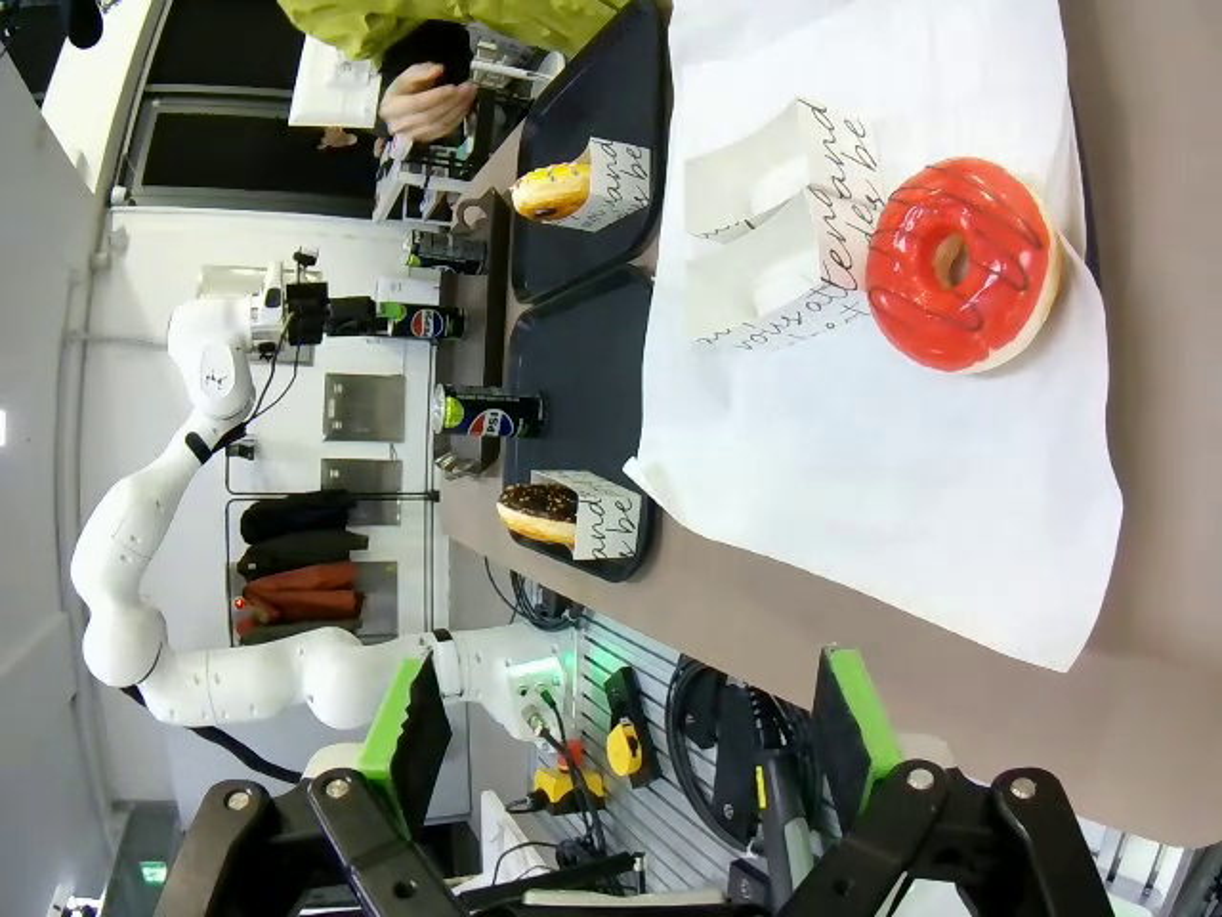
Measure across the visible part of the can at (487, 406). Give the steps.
True size ≈ 4.9 cm
Endpoints: (486, 435), (489, 389)
Size in pixels = sqrt((489 - 486)^2 + (435 - 389)^2) = 46 px
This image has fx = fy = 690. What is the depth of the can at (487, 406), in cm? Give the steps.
Distance = focal length * true size / size in pixels = 690 * 4.9 / 46 = 73.5 cm
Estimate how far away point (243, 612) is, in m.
3.175
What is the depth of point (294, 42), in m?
3.125
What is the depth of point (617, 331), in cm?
59.8
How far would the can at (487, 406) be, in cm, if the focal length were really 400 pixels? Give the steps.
Distance = focal length * true size / size in pixels = 400 * 4.9 / 46 = 42.6 cm
